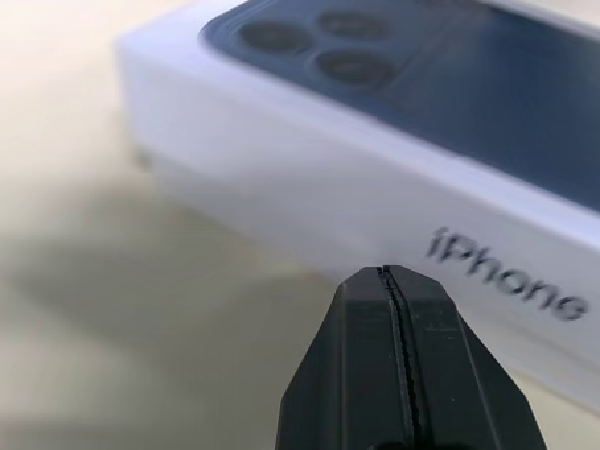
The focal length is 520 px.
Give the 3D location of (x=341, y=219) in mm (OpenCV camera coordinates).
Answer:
(8, -1, 95)

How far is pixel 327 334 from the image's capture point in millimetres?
73

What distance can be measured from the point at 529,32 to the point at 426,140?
0.183ft

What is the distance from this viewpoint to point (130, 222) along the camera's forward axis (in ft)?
0.402

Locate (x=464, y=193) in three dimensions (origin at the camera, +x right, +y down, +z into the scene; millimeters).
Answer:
(26, -5, 81)

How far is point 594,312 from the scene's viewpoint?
0.078 metres

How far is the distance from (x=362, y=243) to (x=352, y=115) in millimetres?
23

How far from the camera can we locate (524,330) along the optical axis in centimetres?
8.7

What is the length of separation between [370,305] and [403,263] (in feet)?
0.068

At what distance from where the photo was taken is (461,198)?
0.265 ft

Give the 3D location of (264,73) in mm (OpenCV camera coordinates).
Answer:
(-6, -29, 99)

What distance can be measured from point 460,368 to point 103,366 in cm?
6.9

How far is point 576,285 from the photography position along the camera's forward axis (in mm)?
78

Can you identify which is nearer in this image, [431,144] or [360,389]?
[360,389]

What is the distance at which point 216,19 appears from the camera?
112 mm

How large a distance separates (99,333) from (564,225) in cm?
8.8

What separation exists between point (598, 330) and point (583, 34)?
82 mm

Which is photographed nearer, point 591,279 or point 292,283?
point 591,279

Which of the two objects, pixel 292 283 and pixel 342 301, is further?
pixel 292 283

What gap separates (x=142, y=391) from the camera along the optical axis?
0.098m

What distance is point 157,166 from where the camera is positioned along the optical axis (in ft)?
0.379
